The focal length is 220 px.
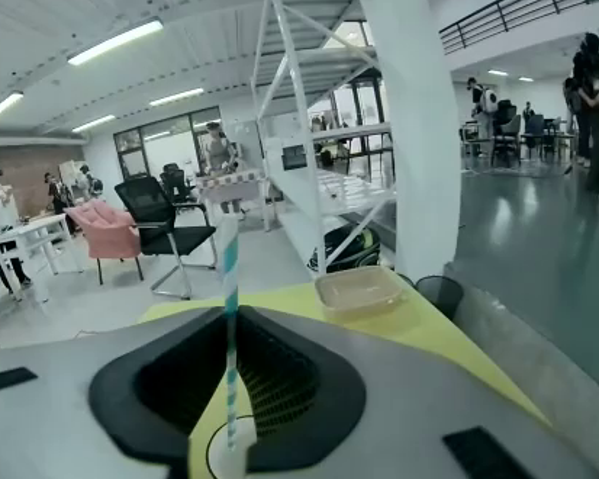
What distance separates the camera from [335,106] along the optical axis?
216.40 inches

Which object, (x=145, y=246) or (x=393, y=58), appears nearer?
(x=393, y=58)

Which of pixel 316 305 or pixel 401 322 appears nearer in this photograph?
pixel 401 322

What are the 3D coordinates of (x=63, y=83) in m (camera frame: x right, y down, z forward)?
(-3.570, -2.378, 1.537)

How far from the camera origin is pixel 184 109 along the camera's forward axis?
3.700 m

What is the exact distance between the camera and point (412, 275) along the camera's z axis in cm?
122.0

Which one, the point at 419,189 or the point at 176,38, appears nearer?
the point at 419,189

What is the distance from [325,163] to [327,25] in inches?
188.74

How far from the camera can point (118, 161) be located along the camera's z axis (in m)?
3.532

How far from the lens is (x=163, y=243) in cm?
150.1

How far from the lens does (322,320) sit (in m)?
0.454

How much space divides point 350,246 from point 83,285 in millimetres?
2608

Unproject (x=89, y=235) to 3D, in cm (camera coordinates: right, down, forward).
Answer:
(-196.1, 5.5, 147.7)

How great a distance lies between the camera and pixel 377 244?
4.563 ft

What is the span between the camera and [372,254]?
1402 millimetres

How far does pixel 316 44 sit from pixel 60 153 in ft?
20.450

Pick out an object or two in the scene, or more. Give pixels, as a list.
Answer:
- striped straw (231,282)

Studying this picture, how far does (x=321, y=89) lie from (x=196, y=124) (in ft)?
11.294
